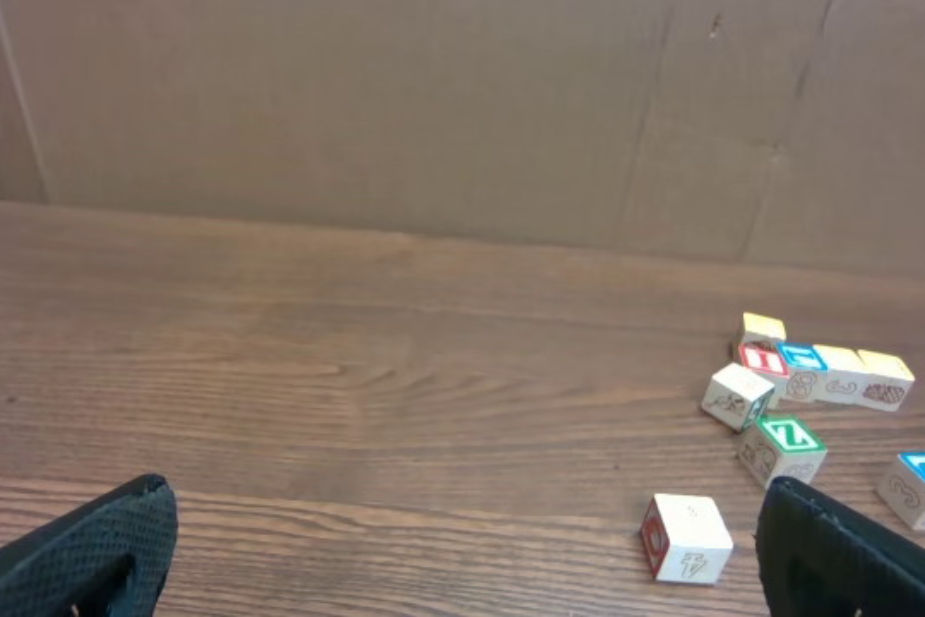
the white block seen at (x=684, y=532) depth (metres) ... 0.259
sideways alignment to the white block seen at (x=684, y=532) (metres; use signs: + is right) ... 0.106
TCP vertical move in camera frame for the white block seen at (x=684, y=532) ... down
